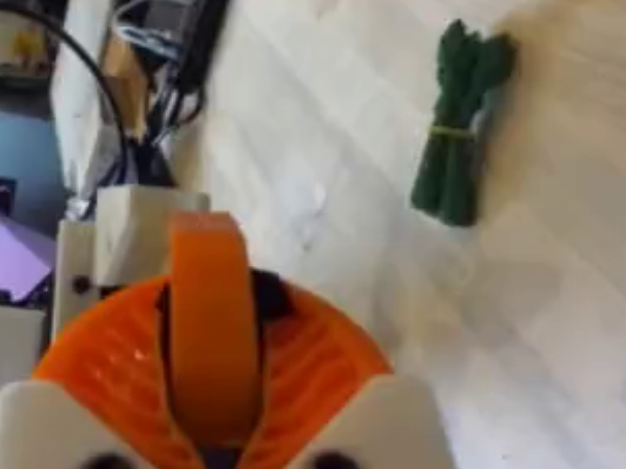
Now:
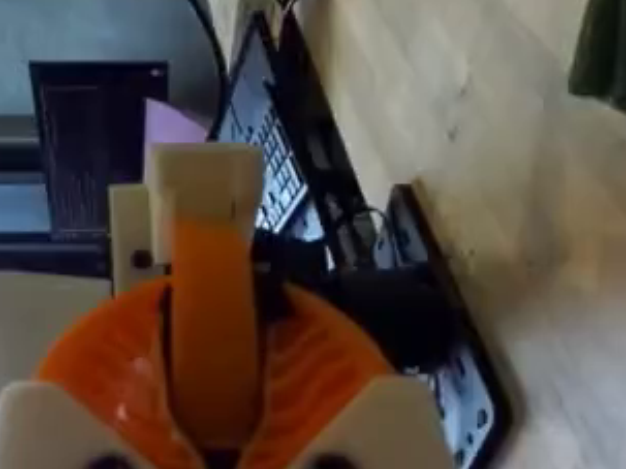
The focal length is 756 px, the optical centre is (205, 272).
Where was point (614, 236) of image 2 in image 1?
[438, 323]
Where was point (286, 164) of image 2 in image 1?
hidden
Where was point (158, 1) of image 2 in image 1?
[8, 126]
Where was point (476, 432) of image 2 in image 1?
out of view
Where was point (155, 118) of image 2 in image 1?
out of view
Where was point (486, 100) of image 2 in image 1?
[338, 221]
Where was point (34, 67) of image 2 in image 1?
out of view
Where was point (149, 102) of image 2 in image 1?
out of view
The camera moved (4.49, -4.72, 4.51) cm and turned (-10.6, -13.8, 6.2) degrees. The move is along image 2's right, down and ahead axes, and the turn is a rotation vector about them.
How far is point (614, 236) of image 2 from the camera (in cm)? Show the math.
Same point in image 1: (438, 323)
Lens distortion: small
With the camera's turn undone = (438, 323) rotated by (10.6, 13.8, -6.2) degrees = (658, 140)
Disparity in y = 140 - 236 = -96 px
Pixels from centre = 140 - 272 = -132 px
Depth = (focal length × move down - pixels from centre × move ahead) / disparity = (756 × (-4.72) - (-132) × 4.51) / (-96) = (-3568.32 - (-595.32)) / (-96) = -2973 / (-96) = 31.0 cm
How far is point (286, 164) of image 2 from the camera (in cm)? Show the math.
Same point in image 1: hidden, so can't triangulate
Estimated depth ≈ 81.4 cm
